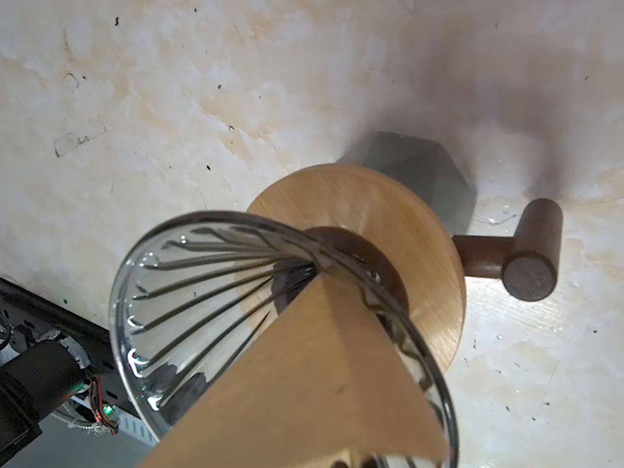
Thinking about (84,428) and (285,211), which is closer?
(285,211)

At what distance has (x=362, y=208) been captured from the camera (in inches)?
5.90

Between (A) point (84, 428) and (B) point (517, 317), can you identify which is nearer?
(B) point (517, 317)

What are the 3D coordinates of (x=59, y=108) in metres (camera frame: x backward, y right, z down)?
(-0.354, -0.199, -0.093)

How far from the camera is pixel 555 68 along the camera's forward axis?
193 mm

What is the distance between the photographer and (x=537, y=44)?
19.3 centimetres

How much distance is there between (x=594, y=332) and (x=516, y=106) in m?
0.13

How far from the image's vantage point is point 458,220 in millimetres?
240

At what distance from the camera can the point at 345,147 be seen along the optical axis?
25.7cm

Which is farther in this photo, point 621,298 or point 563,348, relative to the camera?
point 563,348

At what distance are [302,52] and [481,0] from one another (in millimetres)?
102

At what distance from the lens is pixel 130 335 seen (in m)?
0.14

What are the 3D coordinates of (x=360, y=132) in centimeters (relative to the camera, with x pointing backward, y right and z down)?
(-24.9, 3.1, -5.8)

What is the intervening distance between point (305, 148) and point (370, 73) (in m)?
0.06

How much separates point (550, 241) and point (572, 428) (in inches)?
6.75

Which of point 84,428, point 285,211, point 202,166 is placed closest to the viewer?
point 285,211

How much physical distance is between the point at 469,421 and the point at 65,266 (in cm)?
39.4

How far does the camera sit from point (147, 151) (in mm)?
329

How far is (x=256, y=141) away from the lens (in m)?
0.28

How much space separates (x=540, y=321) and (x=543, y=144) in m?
0.10

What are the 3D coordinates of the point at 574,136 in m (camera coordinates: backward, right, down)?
(-0.198, 0.134, -0.047)

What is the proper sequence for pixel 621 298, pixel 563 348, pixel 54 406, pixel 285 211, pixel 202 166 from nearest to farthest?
pixel 285 211, pixel 621 298, pixel 563 348, pixel 202 166, pixel 54 406

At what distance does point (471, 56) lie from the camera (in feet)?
0.68
